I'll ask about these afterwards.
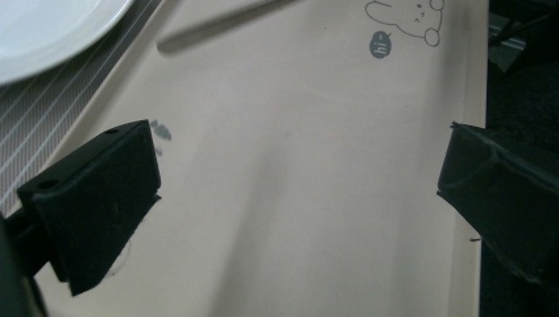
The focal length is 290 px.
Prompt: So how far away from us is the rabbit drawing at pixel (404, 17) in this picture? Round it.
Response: about 26 cm

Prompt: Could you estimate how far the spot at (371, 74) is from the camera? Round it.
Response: about 23 cm

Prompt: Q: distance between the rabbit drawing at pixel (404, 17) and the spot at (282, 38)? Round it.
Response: about 12 cm

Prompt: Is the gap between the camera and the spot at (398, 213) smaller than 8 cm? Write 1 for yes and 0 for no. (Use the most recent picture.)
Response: 0

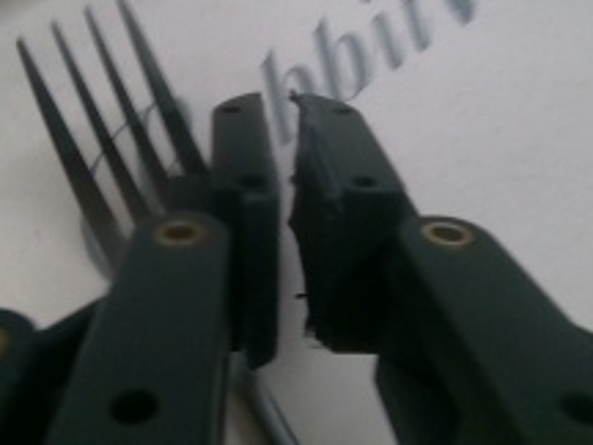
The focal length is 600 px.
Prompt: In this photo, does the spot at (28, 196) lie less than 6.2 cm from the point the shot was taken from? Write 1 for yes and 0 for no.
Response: 0

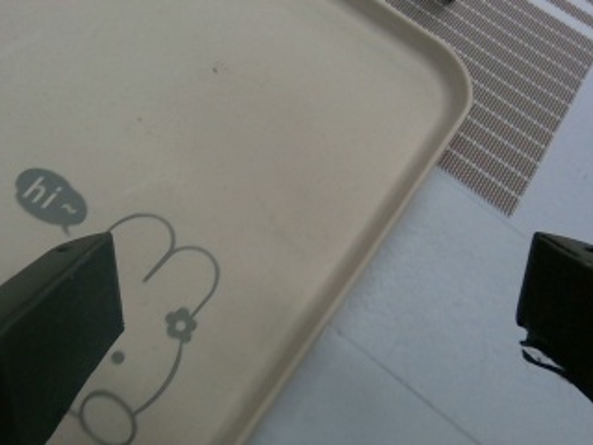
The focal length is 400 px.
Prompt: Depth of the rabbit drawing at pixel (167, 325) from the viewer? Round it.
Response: about 15 cm

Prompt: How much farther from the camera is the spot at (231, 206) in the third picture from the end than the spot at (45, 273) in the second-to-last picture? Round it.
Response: 8 cm

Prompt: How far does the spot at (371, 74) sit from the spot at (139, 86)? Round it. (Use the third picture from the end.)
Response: about 18 cm

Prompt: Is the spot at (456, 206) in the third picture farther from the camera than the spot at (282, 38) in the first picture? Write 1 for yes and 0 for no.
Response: 0

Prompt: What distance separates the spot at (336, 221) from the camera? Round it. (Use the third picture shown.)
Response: about 18 cm

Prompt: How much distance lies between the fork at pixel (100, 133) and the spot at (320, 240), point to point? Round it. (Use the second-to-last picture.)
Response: about 5 cm

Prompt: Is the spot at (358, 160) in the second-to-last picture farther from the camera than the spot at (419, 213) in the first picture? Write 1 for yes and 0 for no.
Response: 0

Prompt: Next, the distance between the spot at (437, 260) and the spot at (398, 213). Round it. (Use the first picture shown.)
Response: about 4 cm

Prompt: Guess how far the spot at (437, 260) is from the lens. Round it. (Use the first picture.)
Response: about 18 cm

